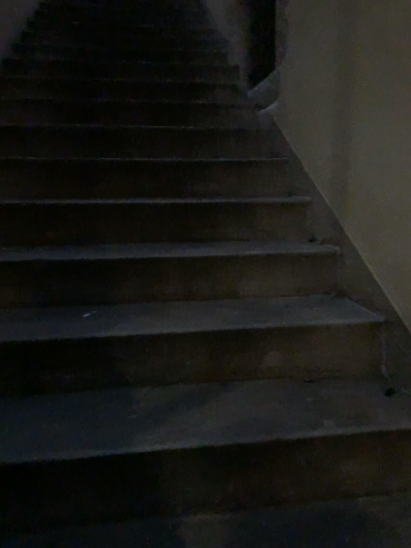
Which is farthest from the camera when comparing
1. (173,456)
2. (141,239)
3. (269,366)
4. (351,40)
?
(141,239)

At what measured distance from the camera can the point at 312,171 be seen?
2.04 m

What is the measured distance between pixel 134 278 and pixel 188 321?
303mm

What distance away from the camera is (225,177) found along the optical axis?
7.46 feet

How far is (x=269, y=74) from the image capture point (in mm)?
2689

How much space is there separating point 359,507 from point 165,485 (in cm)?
48

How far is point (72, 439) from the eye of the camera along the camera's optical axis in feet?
3.59

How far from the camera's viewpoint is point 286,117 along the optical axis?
2.35 m

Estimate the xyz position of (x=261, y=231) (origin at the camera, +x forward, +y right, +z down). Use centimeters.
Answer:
(198, 25, -16)

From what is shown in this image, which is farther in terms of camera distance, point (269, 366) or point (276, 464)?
point (269, 366)

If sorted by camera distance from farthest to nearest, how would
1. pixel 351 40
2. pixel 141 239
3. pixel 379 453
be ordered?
1. pixel 141 239
2. pixel 351 40
3. pixel 379 453

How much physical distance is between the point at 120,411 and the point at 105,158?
1.44 meters

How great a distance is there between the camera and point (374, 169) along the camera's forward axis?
1.48 m

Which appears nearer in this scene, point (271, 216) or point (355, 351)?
point (355, 351)

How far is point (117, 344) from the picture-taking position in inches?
52.8

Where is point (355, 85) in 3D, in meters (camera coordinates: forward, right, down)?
(1.59, 0.52, -0.63)

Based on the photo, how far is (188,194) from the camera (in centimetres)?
211

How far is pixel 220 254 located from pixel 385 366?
68 cm

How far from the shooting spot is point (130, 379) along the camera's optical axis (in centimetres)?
137

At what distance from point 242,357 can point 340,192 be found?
78 centimetres

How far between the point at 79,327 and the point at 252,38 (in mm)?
2714

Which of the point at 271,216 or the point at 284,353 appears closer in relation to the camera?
the point at 284,353

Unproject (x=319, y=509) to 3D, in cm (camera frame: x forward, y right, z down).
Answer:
(111, 28, 59)
